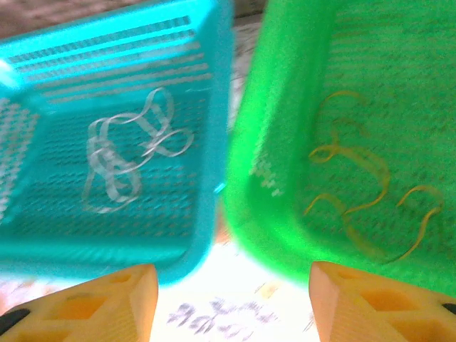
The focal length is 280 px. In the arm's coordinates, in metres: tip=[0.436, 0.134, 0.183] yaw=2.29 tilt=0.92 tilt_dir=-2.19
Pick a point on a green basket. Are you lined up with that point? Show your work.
Green basket: at (352, 81)
Where the gripper would land if lowered straight down: (288, 292)
Error right in the picture ≈ 0.089 m
Error up in the picture ≈ 0.201 m
Picture right, in the arm's axes = (cos(yaw), sin(yaw)) = (cos(2.29), sin(2.29)) = (-0.659, 0.752)
Picture up, in the arm's axes = (-sin(yaw), cos(yaw)) = (-0.752, -0.659)
Move = error right * picture right + error up * picture up = 0.089 * (-0.659, 0.752) + 0.201 * (-0.752, -0.659) = (-0.210, -0.066) m
Goal = tip + move = (0.436, 0.134) + (-0.210, -0.066) = (0.226, 0.068) m
Distance to move = sqrt((-0.210)^2 + (-0.066)^2) = 0.220 m
Lined up (within 0.02 m)? 0.220 >= 0.02, so no
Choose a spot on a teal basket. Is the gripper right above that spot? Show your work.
Teal basket: at (92, 69)
Where the gripper would land if lowered straight down: (288, 292)
Error right in the picture ≈ -0.207 m
Error up in the picture ≈ 0.260 m
Picture right, in the arm's axes = (cos(yaw), sin(yaw)) = (cos(2.29), sin(2.29)) = (-0.659, 0.752)
Picture up, in the arm's axes = (-sin(yaw), cos(yaw)) = (-0.752, -0.659)
Move = error right * picture right + error up * picture up = -0.207 * (-0.659, 0.752) + 0.260 * (-0.752, -0.659) = (-0.059, -0.327) m
Goal = tip + move = (0.436, 0.134) + (-0.059, -0.327) = (0.377, -0.193) m
Distance to move = sqrt((-0.059)^2 + (-0.327)^2) = 0.332 m
Lined up (within 0.02 m)? 0.332 >= 0.02, so no
